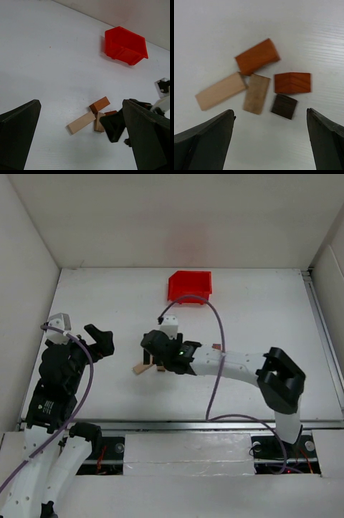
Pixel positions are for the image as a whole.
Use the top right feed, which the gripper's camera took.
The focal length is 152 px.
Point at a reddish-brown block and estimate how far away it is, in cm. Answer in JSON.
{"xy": [292, 83], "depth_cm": 21.1}
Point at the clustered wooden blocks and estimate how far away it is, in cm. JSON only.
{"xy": [256, 56], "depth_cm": 21.7}
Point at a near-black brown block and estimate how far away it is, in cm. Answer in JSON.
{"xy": [284, 107], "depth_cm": 22.4}
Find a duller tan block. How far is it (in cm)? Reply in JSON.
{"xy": [256, 94], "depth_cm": 23.5}
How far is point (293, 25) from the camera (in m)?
0.234
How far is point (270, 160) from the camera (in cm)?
24.9
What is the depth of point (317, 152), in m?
0.113
